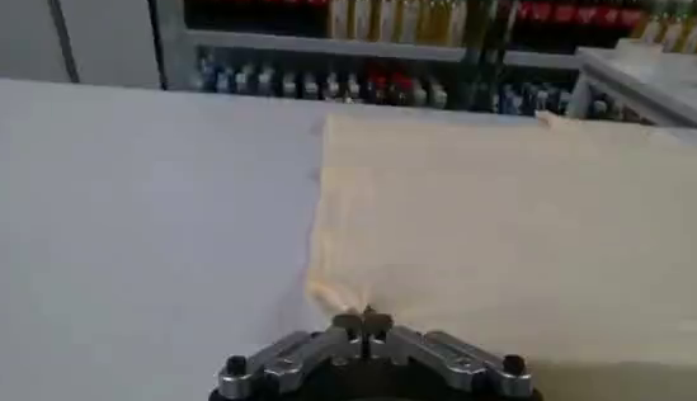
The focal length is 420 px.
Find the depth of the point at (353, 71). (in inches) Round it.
The camera is 58 in from the point at (353, 71).
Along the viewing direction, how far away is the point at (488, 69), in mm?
I'd estimate 1261 mm.
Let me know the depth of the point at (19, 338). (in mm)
That's 256 mm.
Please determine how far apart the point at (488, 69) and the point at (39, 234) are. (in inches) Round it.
About 48 in, straight-line.
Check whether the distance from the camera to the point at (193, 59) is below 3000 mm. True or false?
True.
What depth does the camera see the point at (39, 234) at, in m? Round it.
Roughly 0.34 m from the viewpoint.
